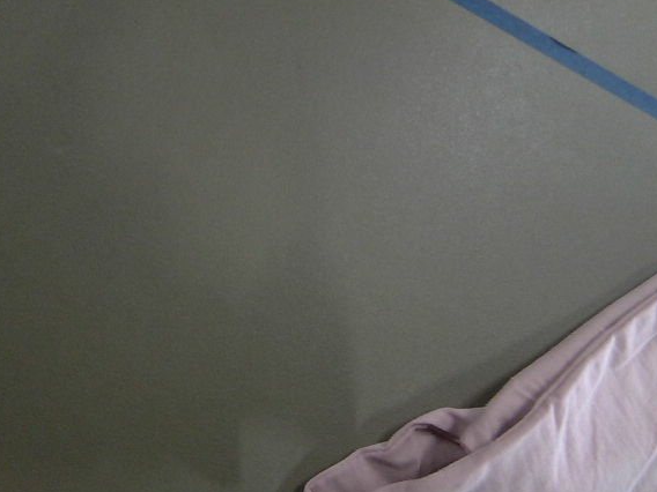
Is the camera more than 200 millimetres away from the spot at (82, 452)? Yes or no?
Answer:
no
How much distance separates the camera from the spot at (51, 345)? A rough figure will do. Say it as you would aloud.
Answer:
one hundred seventy-one millimetres
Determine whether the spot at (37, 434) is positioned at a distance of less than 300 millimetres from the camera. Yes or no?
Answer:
yes
